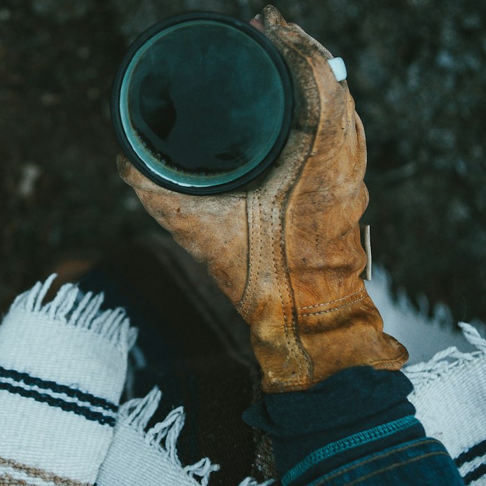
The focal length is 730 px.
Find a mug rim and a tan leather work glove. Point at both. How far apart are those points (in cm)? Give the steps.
Mug rim: at (258, 40), depth ≈ 33.7 cm
Tan leather work glove: at (293, 234), depth ≈ 37.5 cm
Offset in the image plane ≈ 9.7 cm
Depth offset = 37.5 − 33.7 = 3.8 cm
Total distance = √(offset in the image plane² + depth offset²) = √(9.7² + 3.8²) = 10.4 cm
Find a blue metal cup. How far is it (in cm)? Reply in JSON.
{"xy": [202, 104], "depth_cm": 34.1}
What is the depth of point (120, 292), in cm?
46.2
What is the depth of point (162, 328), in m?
0.467
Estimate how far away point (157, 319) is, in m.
0.468
